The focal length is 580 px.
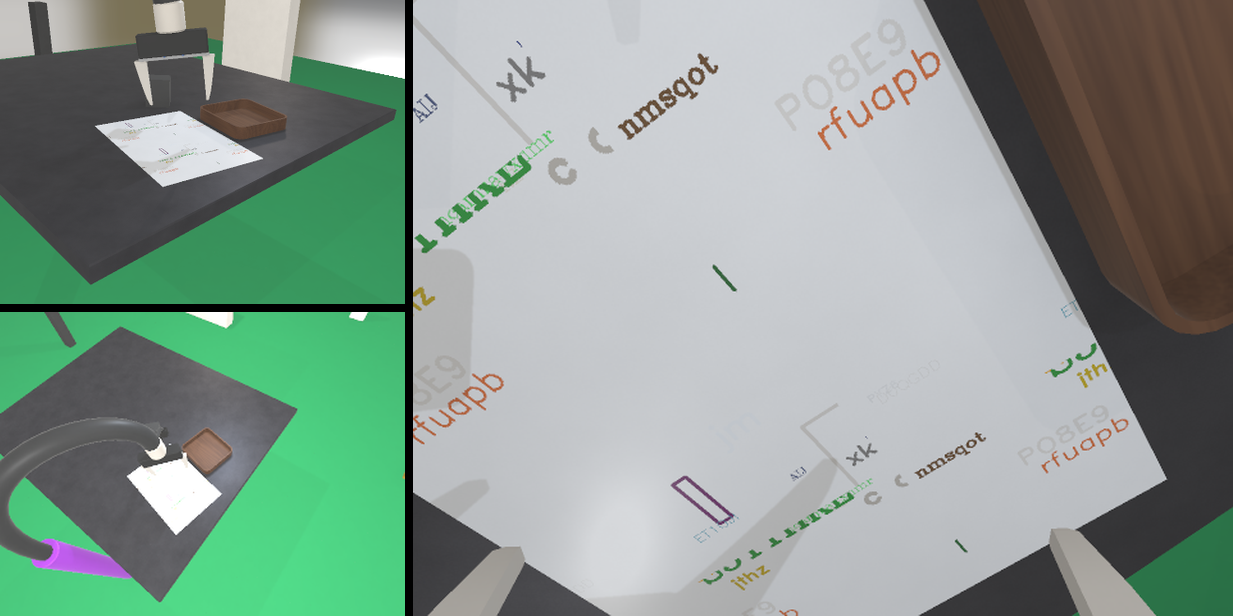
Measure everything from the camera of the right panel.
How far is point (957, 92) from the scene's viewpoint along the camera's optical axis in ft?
0.501

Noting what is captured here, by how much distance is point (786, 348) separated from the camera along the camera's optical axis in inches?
7.18

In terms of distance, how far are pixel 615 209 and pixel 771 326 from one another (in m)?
0.056

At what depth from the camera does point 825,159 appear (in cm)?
15.6

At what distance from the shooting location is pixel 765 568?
22.8cm

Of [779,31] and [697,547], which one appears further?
[697,547]

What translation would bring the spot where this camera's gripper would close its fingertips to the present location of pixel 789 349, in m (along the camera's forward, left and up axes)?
(0.068, 0.003, 0.033)

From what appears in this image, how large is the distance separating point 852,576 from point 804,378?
0.335 ft

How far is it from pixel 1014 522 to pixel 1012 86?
0.170 m

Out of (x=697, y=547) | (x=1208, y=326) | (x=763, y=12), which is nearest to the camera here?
(x=763, y=12)

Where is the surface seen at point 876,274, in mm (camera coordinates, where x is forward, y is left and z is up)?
(175, -16, 10)

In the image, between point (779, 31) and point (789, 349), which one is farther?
point (789, 349)

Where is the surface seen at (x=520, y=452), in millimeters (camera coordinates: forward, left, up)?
(187, 97, -46)

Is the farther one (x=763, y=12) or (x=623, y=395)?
(x=623, y=395)

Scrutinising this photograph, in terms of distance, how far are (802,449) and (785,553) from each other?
0.171 ft

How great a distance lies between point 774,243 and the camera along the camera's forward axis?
16.5 cm

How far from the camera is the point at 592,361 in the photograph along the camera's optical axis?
0.574ft

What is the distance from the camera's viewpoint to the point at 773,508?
0.214 m

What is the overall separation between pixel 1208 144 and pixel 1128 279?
0.148ft

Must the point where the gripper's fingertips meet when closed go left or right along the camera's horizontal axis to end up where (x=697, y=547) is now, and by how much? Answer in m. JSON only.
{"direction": "left", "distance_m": 0.039}

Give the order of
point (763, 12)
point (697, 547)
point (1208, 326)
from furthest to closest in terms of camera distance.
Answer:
point (697, 547) → point (1208, 326) → point (763, 12)

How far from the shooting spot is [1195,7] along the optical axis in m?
0.148

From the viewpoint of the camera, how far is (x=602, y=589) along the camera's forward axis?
0.221 meters

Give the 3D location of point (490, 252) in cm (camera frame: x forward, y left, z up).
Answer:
(15.5, 8.9, 1.5)

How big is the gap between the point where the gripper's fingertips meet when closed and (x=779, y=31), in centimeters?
11.6

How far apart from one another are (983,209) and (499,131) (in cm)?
13.0
